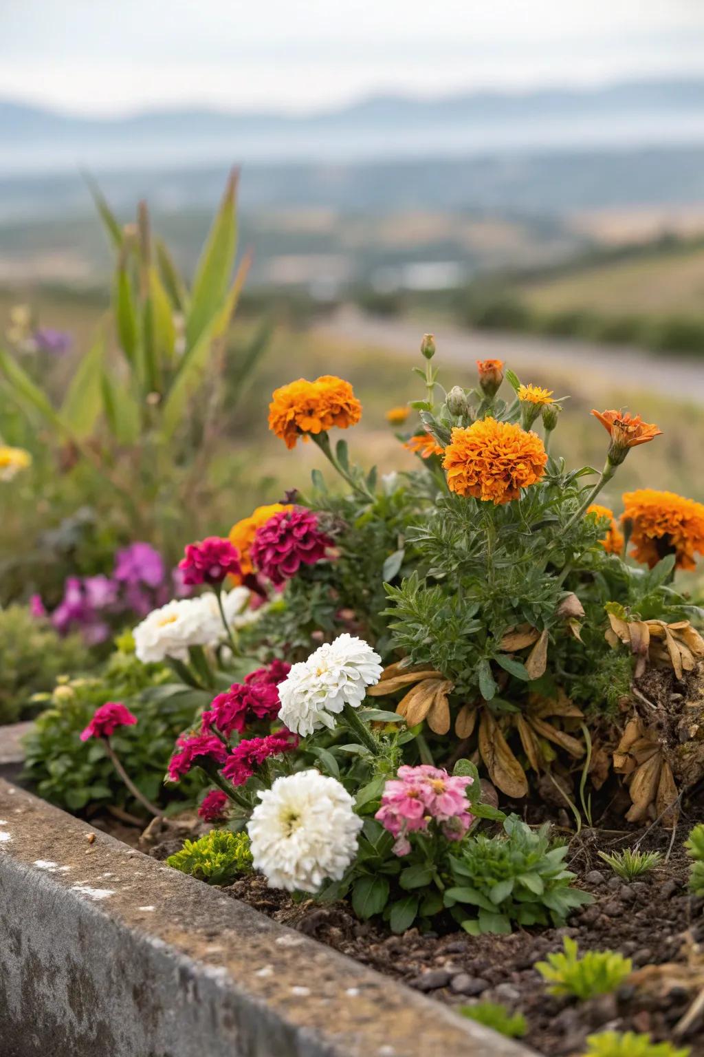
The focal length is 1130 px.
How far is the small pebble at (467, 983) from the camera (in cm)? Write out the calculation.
Endpoints: (450, 981), (487, 988)
Actual size ≈ 5.9 cm
Size in pixels = √((487 − 450)² + (988 − 981)²) = 38 px
Depth = focal length × actual size ÷ size in pixels = 1130 × 5.9 ÷ 38 = 175.4 cm
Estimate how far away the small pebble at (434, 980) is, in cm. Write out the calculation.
Endpoints: (410, 985), (452, 974)
Actual size ≈ 6.8 cm
Size in pixels = √((452 − 410)² + (985 − 974)²) = 43 px
Depth = focal length × actual size ÷ size in pixels = 1130 × 6.8 ÷ 43 = 178.7 cm
